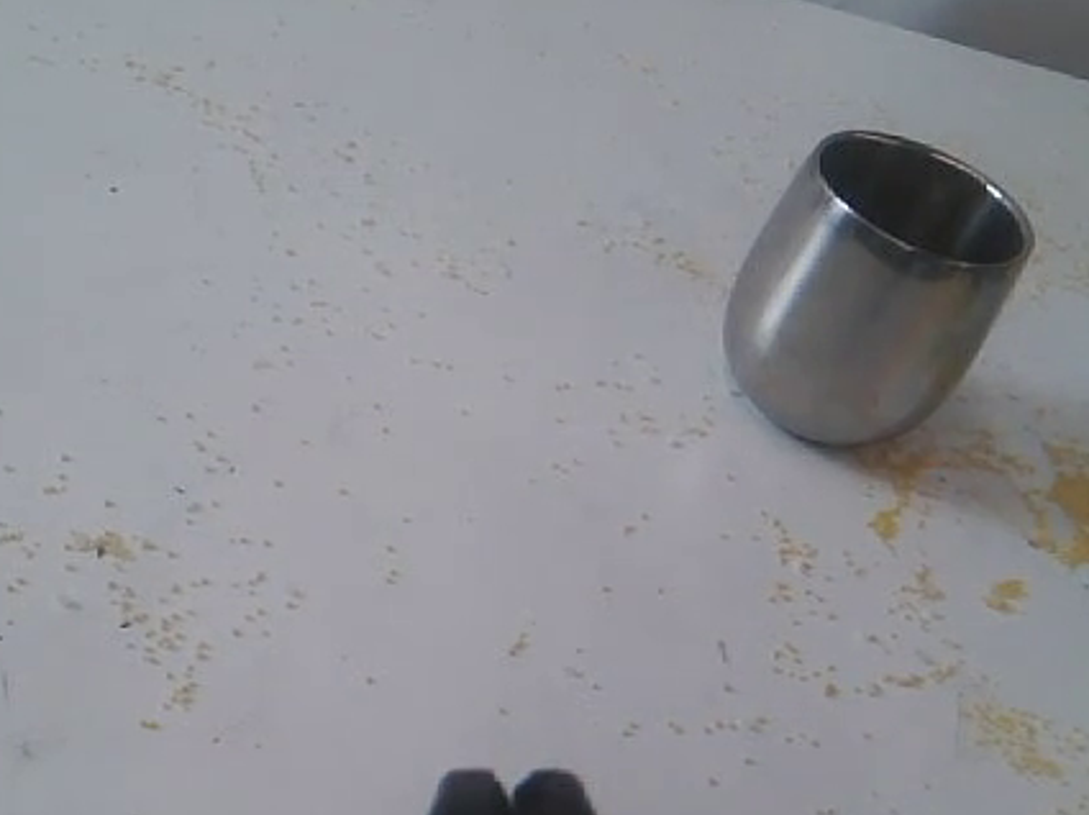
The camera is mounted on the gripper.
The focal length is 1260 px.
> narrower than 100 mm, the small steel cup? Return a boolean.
true
